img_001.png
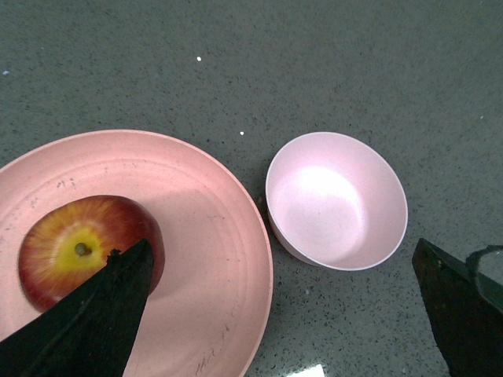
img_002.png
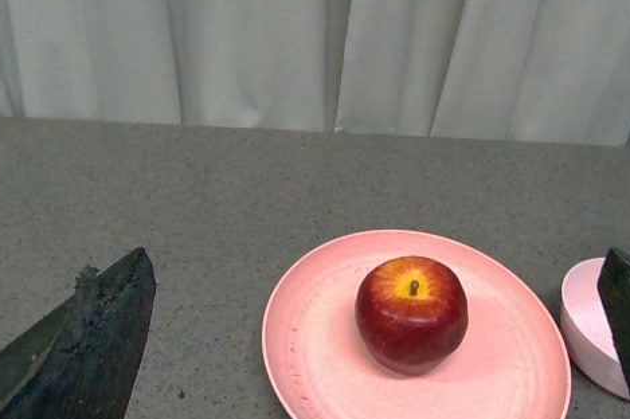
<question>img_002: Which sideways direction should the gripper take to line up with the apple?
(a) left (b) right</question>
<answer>(b)</answer>
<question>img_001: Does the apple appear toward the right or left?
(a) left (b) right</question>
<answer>(a)</answer>
